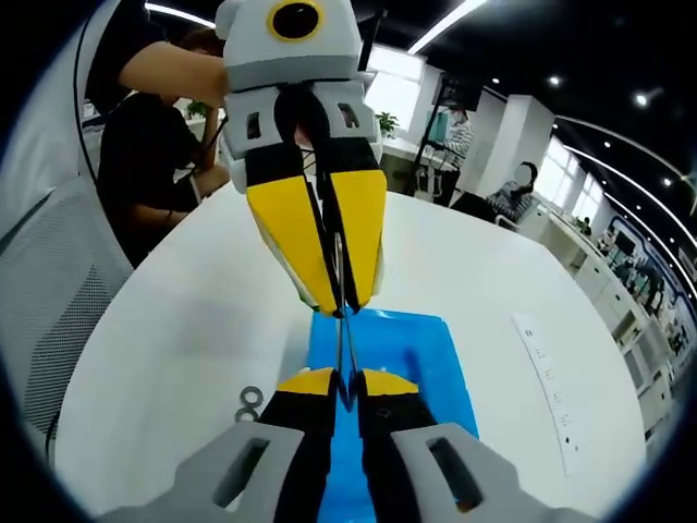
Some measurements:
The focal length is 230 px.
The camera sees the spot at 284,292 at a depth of 0.8 feet.
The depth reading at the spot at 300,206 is 0.2 feet.
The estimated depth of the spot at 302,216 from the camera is 0.2 feet.
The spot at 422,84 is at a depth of 10.0 feet.
